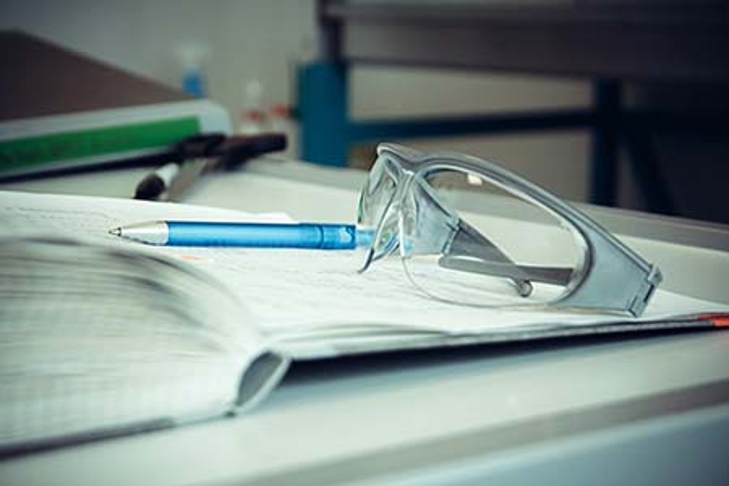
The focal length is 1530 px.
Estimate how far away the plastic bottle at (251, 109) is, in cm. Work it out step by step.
Edges: (253, 78), (253, 133)
Real size across the view ≈ 12.2 cm
Apparent size = 133 - 78 = 55 px
Depth = focal length × real size / apparent size = 1530 × 12.2 / 55 = 339.4 cm
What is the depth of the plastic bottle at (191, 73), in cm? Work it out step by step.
Edges: (191, 41), (191, 96)
Real size across the view ≈ 11.8 cm
Apparent size = 96 - 41 = 55 px
Depth = focal length × real size / apparent size = 1530 × 11.8 / 55 = 328.3 cm
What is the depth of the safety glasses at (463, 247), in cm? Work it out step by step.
Edges: (357, 216), (660, 272)
Real size across the view ≈ 14.8 cm
Apparent size = √((660 - 357)² + (272 - 216)²) = 308 px
Depth = focal length × real size / apparent size = 1530 × 14.8 / 308 = 73.5 cm
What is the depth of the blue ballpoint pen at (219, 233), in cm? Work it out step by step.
Edges: (109, 231), (357, 236)
Real size across the view ≈ 12.3 cm
Apparent size = √((357 - 109)² + (236 - 231)²) = 248 px
Depth = focal length × real size / apparent size = 1530 × 12.3 / 248 = 75.9 cm
